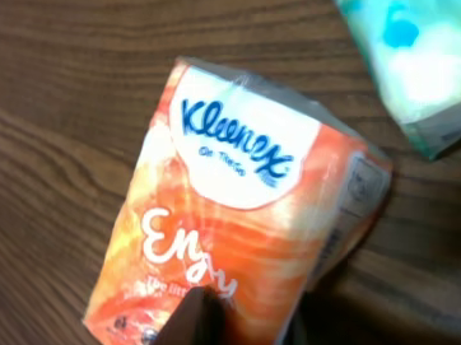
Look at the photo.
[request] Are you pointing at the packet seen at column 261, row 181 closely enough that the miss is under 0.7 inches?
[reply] No
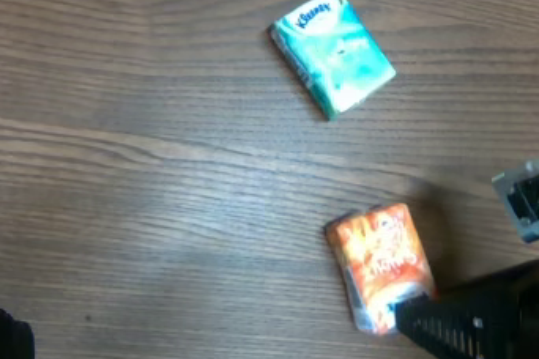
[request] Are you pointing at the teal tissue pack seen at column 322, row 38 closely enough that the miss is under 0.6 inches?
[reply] No
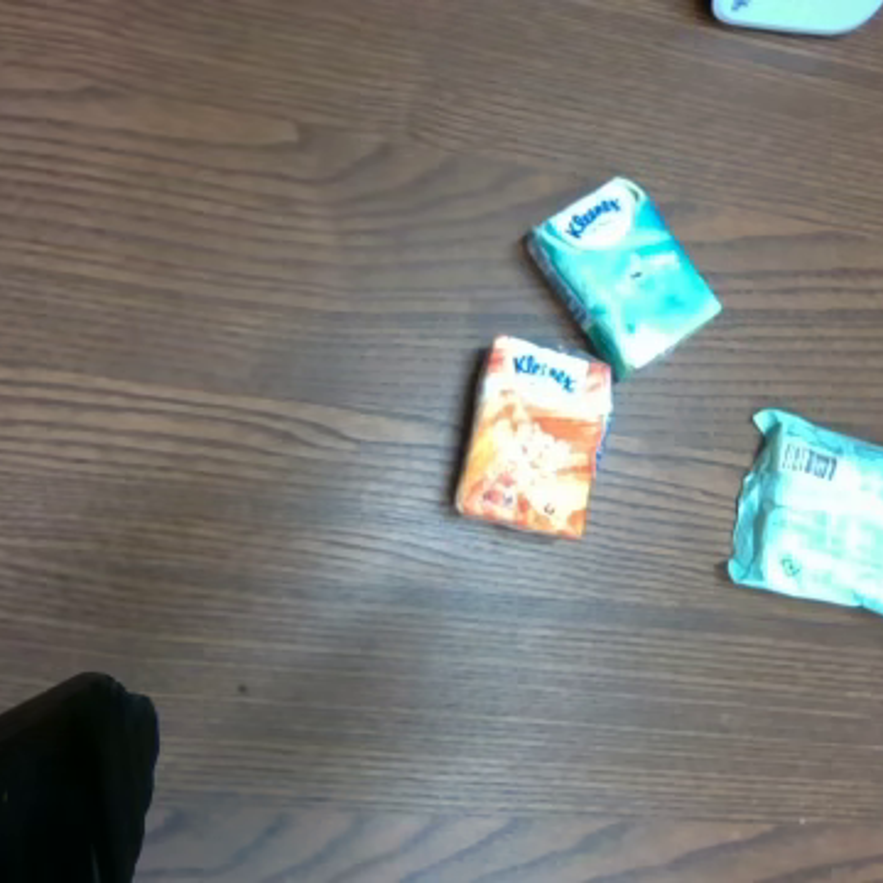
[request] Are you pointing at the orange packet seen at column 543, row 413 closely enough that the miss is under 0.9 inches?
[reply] No
